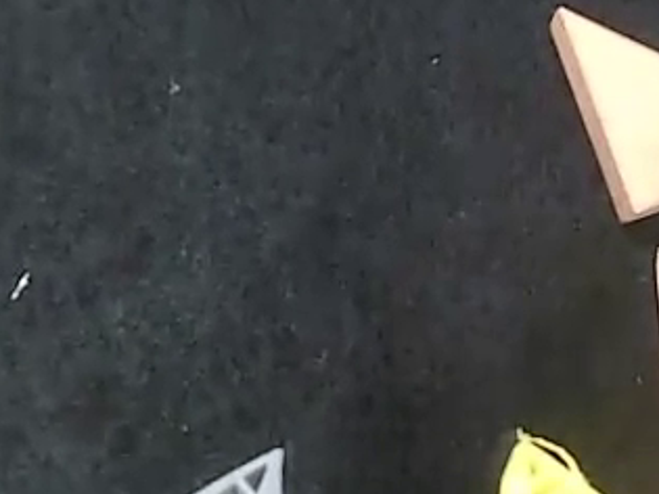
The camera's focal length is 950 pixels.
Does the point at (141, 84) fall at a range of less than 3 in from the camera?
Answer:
No
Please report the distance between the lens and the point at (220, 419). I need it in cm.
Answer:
The camera is 14.6 cm from the point at (220, 419).
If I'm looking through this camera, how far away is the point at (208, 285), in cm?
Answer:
Close to 15.1 cm.
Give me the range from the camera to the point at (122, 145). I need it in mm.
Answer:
Estimated at 157 mm.
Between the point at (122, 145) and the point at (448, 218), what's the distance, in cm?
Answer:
approx 5.4 cm
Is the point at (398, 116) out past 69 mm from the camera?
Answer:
Yes
